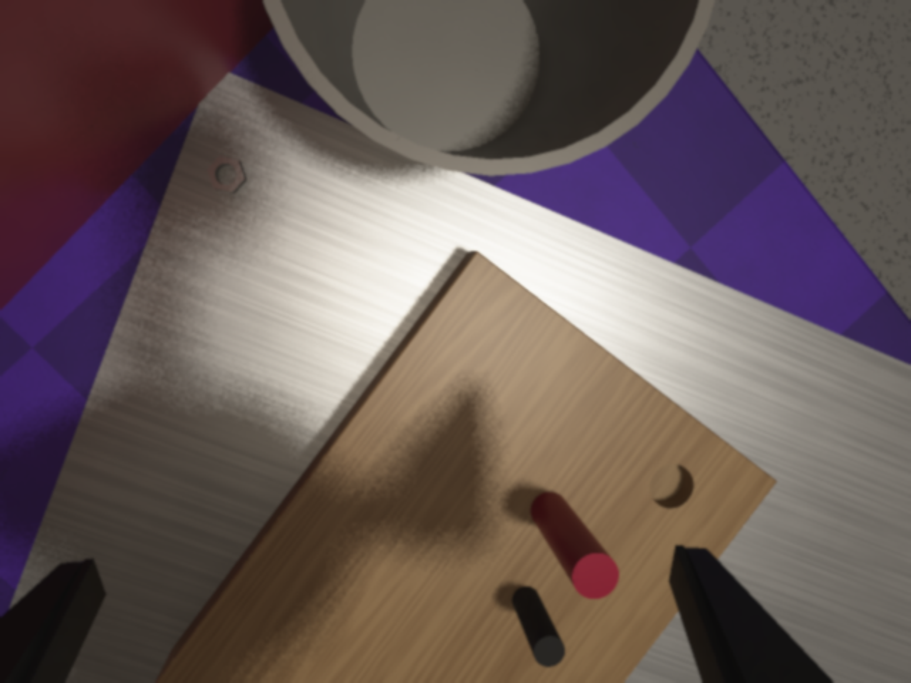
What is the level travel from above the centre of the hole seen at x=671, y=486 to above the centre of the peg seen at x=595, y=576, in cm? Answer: 3.9 cm
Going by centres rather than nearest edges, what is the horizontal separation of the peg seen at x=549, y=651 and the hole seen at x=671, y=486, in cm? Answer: 5.7 cm
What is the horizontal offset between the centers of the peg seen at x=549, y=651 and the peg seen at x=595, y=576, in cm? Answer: 2.9 cm
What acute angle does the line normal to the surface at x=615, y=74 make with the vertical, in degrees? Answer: 82 degrees
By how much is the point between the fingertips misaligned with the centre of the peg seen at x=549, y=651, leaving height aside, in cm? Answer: 7.1 cm
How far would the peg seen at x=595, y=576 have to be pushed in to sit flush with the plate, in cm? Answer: 4.9 cm
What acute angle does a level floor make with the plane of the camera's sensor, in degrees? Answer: 9 degrees
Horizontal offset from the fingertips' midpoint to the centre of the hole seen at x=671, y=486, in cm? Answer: 9.2 cm
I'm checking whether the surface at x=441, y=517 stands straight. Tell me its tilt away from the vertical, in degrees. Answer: 90 degrees
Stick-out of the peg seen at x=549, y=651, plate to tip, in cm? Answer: 3.2 cm
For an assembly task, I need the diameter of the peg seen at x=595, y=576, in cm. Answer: 1.2 cm
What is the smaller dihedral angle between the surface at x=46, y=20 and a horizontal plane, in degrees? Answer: 90 degrees
